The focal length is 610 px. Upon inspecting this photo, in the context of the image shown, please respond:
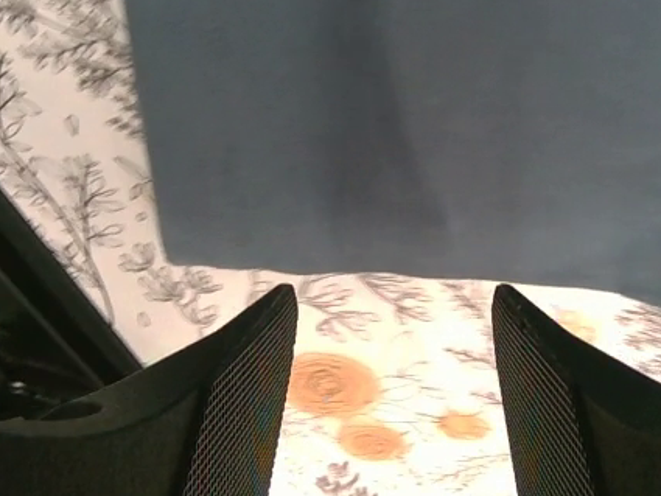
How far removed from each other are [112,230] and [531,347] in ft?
0.44

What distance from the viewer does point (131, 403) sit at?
0.261 ft

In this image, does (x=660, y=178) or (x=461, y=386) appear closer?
(x=660, y=178)

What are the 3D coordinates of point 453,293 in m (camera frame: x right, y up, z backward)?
(0.038, -0.014, -0.187)

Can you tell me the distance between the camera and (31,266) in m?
0.21

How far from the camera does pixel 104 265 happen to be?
200 mm

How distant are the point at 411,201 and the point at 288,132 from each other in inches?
1.48

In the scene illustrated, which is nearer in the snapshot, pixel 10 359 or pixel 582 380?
pixel 582 380

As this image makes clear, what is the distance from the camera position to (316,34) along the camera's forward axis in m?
0.14

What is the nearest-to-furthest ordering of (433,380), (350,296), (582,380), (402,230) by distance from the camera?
(582,380), (402,230), (350,296), (433,380)

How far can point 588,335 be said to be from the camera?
0.630ft

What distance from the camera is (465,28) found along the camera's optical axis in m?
0.13

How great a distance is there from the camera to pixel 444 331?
0.656 ft

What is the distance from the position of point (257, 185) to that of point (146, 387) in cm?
9.0

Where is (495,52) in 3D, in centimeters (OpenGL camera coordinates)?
(3.7, 4.4, -13.2)

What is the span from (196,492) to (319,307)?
0.12 metres

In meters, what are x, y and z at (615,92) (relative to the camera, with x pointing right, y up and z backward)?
(0.066, 0.036, -0.134)

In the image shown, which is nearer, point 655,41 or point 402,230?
point 655,41

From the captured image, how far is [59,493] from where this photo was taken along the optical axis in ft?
0.18

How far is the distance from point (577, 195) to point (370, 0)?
0.243ft

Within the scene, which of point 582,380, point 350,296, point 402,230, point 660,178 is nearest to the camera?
point 582,380

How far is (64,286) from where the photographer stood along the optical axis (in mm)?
213

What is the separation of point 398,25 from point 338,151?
3.7cm
